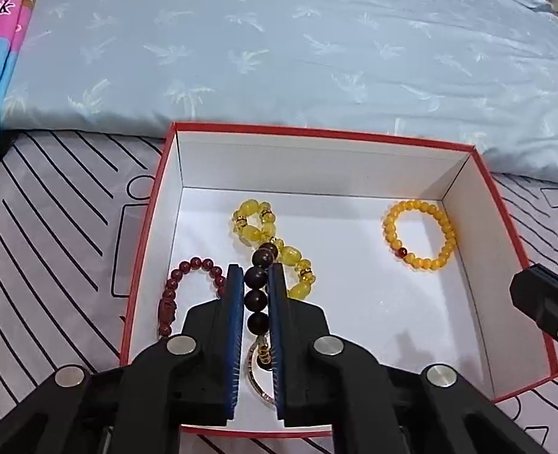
[request] Would the striped mat at [45, 210] be farther from the viewpoint than the red box at [519, 263]? True or false?
[reply] True.
[request] Is pixel [30, 276] set back farther from the camera than pixel [35, 54]? True or false?
[reply] False.
[request] Would you say pixel [518, 327] is behind pixel [223, 369], depth-wise, from the camera's view? True or false?
[reply] True.
[request] Work out how far pixel [300, 273] is from the camera's viewpoint. Answer in inches.
[reply] 9.6 in from the camera.
[request] From where this photo was taken, how far away is pixel [162, 210], in inches?
[reply] Somewhere near 8.3 in.
[request] Let me know the depth of pixel [259, 349]. Answer in inches.
[reply] Roughly 8.1 in.
[request] Could you tell me how far apart the red box at [519, 263] and pixel [300, 273] really are, in inches?
[reply] Roughly 5.9 in in a straight line.
[request] How far does pixel [518, 327] sit from the striped mat at [45, 210], in inches?
[reply] Roughly 13.7 in in a straight line.
